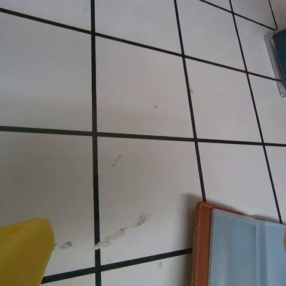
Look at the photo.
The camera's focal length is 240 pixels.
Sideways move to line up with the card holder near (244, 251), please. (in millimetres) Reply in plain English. I need to move sideways to line up with the card holder near (244, 251), and the move is 69 mm to the right.
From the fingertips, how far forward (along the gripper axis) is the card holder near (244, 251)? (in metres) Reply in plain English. The approach-axis offset between the TCP and the card holder near (244, 251) is 0.078 m.
